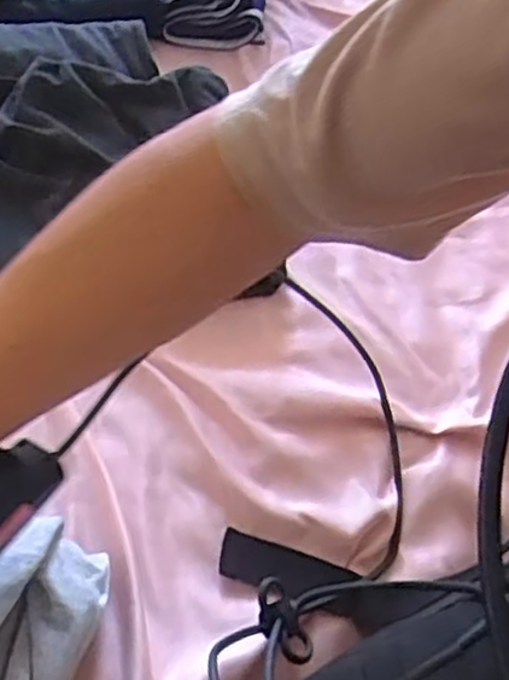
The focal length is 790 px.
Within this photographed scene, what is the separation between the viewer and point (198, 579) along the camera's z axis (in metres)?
0.501

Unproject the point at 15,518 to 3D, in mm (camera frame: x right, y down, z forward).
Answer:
(-110, 82, 361)

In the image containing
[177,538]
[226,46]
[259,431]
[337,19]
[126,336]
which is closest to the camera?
[126,336]

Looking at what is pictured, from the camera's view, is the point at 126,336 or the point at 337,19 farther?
the point at 337,19

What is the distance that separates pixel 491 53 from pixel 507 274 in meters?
0.465

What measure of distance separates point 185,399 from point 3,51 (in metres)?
0.422

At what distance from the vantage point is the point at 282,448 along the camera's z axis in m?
0.563

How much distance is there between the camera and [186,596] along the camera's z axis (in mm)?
488

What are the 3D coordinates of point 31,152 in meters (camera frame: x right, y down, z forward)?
(-0.192, -0.161, 0.659)

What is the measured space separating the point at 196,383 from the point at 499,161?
0.310m

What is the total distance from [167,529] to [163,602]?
4.4cm

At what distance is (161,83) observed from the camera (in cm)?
74.0

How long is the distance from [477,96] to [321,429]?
331mm

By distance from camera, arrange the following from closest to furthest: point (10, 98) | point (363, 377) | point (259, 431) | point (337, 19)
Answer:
point (259, 431), point (363, 377), point (10, 98), point (337, 19)

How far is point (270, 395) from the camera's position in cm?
58.8

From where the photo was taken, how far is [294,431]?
575mm

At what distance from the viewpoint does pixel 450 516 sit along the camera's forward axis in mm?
567

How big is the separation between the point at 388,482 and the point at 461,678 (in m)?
0.218

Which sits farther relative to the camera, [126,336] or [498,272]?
[498,272]

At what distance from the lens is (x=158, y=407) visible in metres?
0.563

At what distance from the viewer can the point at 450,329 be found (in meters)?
0.677

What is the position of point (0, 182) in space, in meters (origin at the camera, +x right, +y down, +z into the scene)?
(-0.213, -0.131, 0.639)
